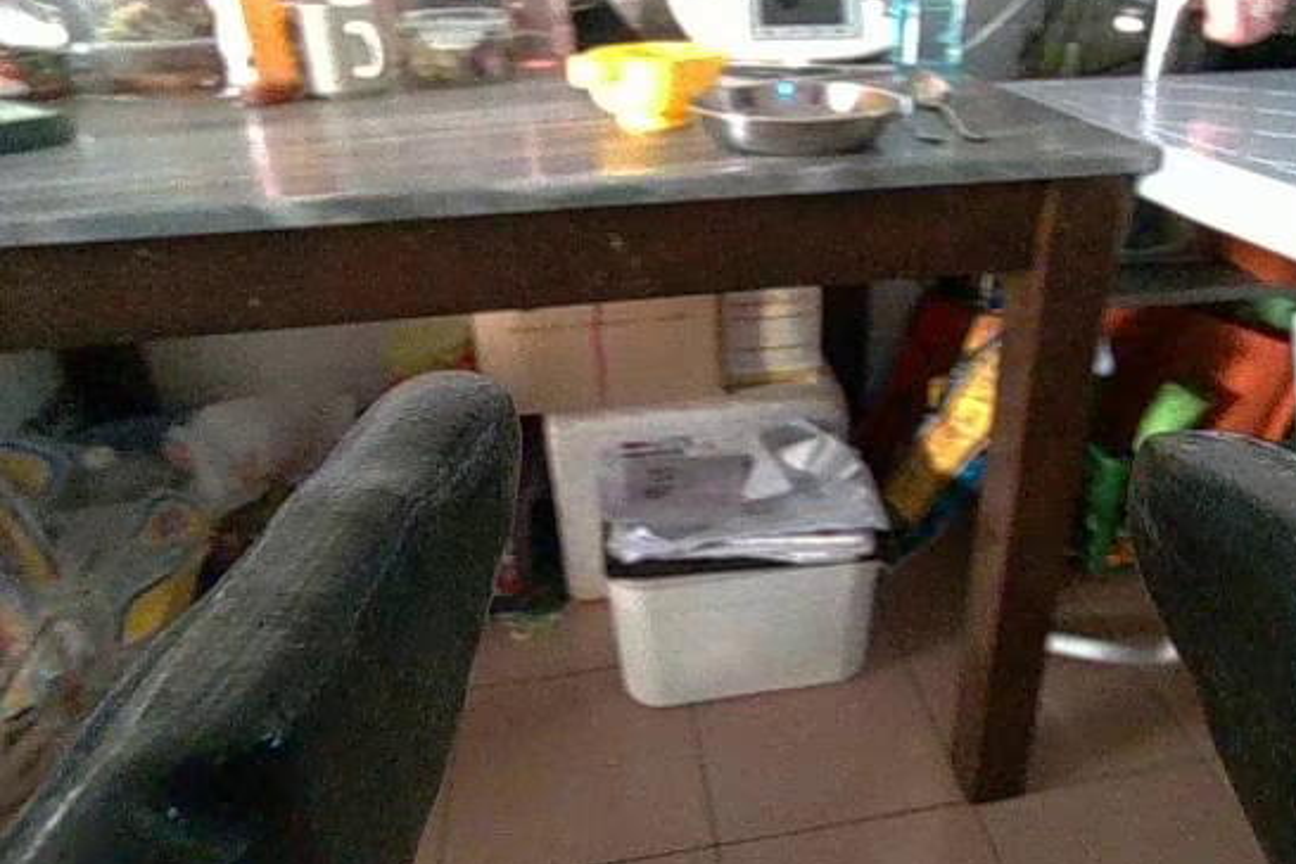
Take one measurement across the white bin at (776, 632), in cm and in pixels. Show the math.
Actual size ≈ 29.9 cm
Endpoints: (617, 644), (872, 626)
Size in pixels = √((872 − 617)² + (644 − 626)²) = 256 px
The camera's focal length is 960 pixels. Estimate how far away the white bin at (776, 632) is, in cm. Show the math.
Distance = focal length × actual size ÷ size in pixels = 960 × 29.9 ÷ 256 = 112.1 cm
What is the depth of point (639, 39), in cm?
116.4
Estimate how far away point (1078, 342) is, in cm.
77.5
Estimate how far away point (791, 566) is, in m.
1.053
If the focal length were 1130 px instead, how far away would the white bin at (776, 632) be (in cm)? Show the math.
Distance = focal length × actual size ÷ size in pixels = 1130 × 29.9 ÷ 256 = 132.0 cm
